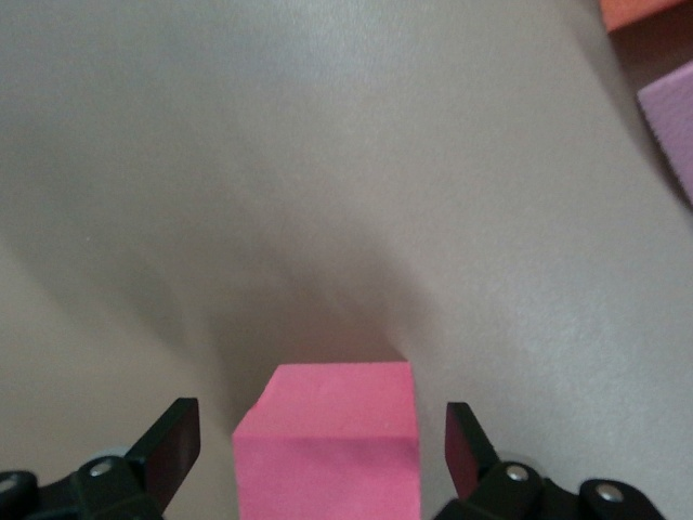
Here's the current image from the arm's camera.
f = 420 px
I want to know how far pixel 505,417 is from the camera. 18.6 centimetres.
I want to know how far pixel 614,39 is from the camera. 15.9 centimetres.
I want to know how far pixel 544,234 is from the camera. 17.2 centimetres.
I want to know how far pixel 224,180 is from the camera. 17.9 centimetres.
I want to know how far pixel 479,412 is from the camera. 18.6 centimetres.
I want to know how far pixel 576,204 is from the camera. 17.0 centimetres.
